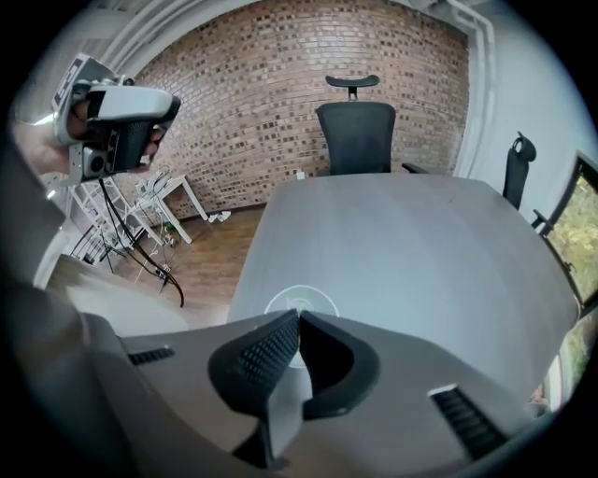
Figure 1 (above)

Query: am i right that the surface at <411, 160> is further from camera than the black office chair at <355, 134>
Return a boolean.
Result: true
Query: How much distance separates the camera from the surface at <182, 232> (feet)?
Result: I'd say 5.2 feet.
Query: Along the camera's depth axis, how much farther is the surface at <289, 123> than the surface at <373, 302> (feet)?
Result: The surface at <289, 123> is 3.3 feet farther back.
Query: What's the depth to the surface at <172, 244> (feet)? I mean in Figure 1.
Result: Depth: 5.5 feet.
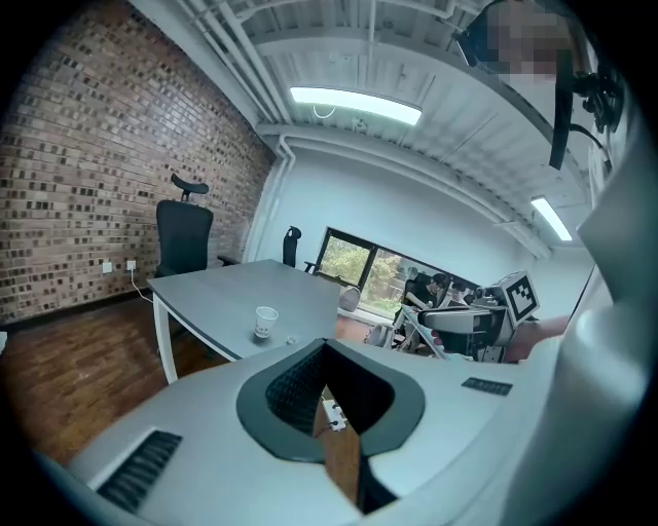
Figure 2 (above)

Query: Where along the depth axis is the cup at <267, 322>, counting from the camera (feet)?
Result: 1.6 feet from the camera.
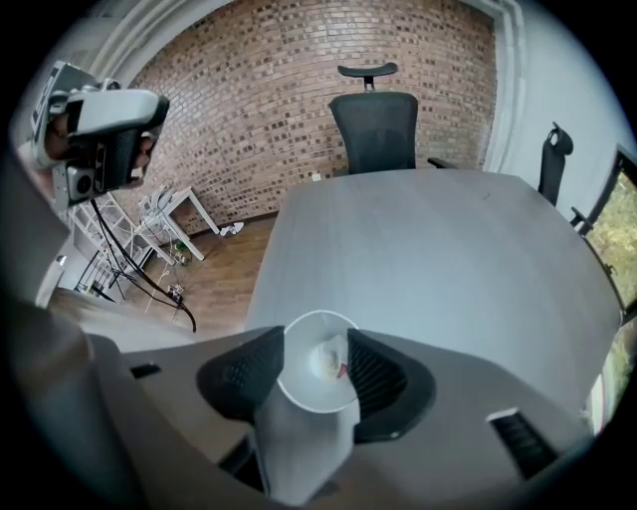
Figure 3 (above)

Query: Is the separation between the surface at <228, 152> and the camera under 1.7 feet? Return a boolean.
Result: false
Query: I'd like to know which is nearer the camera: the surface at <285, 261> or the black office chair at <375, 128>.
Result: It's the surface at <285, 261>.
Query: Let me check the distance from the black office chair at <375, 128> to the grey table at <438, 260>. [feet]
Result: Looks like 2.9 feet.
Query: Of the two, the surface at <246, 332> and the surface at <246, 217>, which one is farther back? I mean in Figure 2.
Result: I think the surface at <246, 217>.
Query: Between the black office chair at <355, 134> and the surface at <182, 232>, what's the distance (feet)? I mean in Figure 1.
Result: approx 7.1 feet
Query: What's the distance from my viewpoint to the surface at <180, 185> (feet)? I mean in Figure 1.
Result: Depth: 5.6 feet.
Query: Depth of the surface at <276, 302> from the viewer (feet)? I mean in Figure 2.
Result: Depth: 2.6 feet.
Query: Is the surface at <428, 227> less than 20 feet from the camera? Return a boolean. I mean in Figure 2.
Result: true
